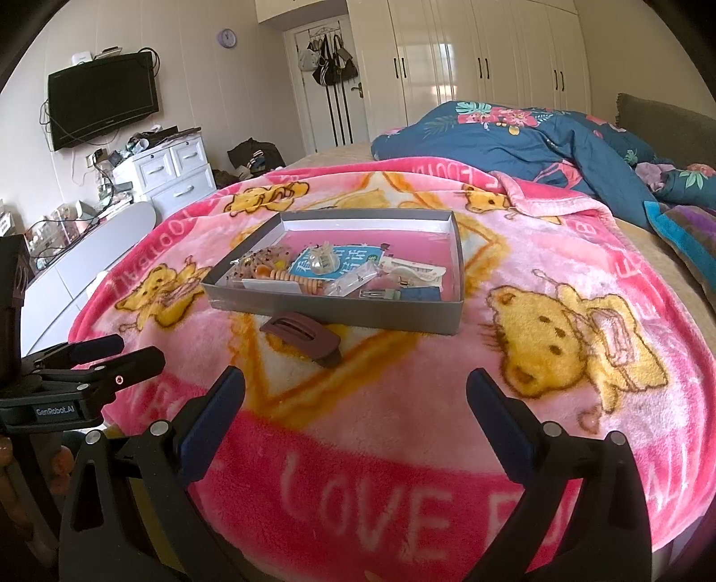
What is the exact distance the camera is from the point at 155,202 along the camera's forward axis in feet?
3.635

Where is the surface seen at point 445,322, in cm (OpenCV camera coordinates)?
(8.2, 2.5, 24.1)

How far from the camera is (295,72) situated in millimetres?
2546

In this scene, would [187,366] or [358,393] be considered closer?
[358,393]

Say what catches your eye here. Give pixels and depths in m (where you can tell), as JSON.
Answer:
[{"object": "wall TV", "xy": [102, 98]}, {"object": "grey shallow box", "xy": [340, 311], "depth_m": 0.263}, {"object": "brown hair clip", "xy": [302, 336], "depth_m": 0.247}]

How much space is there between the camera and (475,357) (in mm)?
219

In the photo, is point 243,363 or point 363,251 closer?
point 243,363

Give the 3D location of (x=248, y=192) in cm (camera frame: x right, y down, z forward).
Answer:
(-30.0, -28.5, 69.1)

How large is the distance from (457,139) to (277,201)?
0.478 metres

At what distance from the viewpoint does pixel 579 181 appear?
47.0 cm

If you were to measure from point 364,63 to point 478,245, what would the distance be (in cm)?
271.2

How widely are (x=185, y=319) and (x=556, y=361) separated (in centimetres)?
42.2

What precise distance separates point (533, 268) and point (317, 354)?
289 mm

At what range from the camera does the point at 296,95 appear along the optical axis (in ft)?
9.070

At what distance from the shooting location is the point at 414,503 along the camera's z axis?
13.1 cm

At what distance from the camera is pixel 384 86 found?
6.878ft

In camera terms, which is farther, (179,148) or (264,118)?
(264,118)

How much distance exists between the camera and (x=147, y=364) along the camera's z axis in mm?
126
